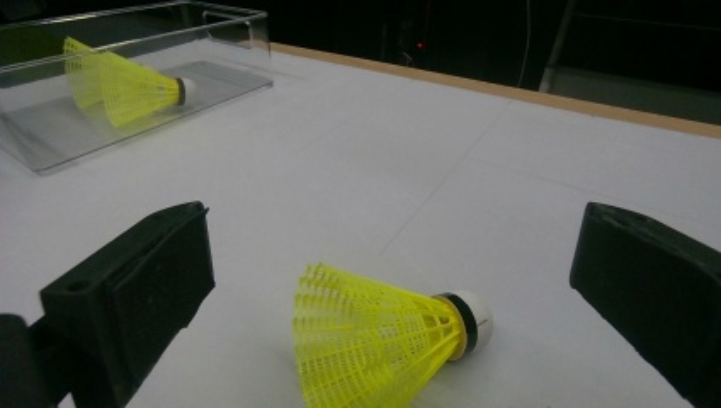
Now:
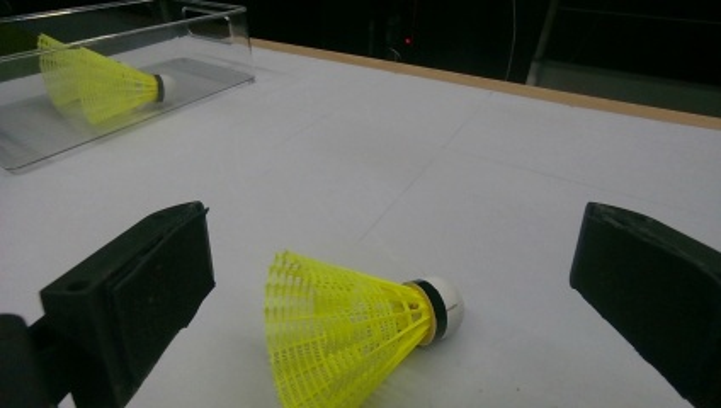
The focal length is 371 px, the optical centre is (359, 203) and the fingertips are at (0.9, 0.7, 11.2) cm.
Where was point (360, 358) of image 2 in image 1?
[388, 370]
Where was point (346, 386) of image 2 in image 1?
[373, 400]
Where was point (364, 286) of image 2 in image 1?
[396, 299]
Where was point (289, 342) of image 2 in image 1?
[317, 352]
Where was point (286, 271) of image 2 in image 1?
[316, 282]
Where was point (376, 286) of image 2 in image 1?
[409, 300]
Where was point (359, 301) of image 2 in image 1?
[388, 314]
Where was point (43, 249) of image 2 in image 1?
[69, 251]
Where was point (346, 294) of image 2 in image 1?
[375, 307]
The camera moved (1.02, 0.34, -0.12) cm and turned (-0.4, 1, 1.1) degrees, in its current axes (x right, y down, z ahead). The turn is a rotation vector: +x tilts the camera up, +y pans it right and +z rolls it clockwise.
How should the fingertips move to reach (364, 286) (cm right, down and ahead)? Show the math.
Match in image 1: (396, 299)
Lens distortion: small
With the camera's turn undone = (396, 299) rotated by (0.4, -1, -1.1) degrees = (391, 295)
Disparity in x = 391 - 364 = 27 px
Pixels from centre = 391 - 359 = 32 px
Depth = (focal length × move right - pixels from centre × move ahead) / disparity = (371 × 1.02 - 32 × (-0.12)) / 27 = (378.42 - (-3.84)) / 27 = 382.26 / 27 = 14.2 cm
Right of the camera = (x - centre x) × depth / focal length = (364 - 359) × 14.2 / 371 = 0.2 cm
Down from the camera = (y - centre y) × depth / focal length = (286 - 203) × 14.2 / 371 = 3.2 cm
From the fingertips = (right, down, depth) - fingertips = (0.2, 3.2, 14.2) - (0.9, 0.7, 11.2) = (-0.7, 2.5, 3.0) cm
Would closing now pinch that exact spot? no
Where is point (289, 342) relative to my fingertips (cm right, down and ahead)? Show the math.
Match in image 1: (317, 352)
Lens distortion: small
With the camera's turn undone = (317, 352) rotated by (0.4, -1, -1.1) degrees = (313, 350)
Disparity in x = 313 - 289 = 24 px
Pixels from centre = 313 - 359 = -46 px
Depth = (focal length × move right - pixels from centre × move ahead) / disparity = (371 × 1.02 - (-46) × (-0.12)) / 24 = (378.42 - 5.52) / 24 = 372.9 / 24 = 15.5 cm
Right of the camera = (x - centre x) × depth / focal length = (289 - 359) × 15.5 / 371 = -2.9 cm
Down from the camera = (y - centre y) × depth / focal length = (342 - 203) × 15.5 / 371 = 5.8 cm
From the fingertips = (right, down, depth) - fingertips = (-2.9, 5.8, 15.5) - (0.9, 0.7, 11.2) = (-3.8, 5.1, 4.3) cm
Would closing now pinch that exact spot? no
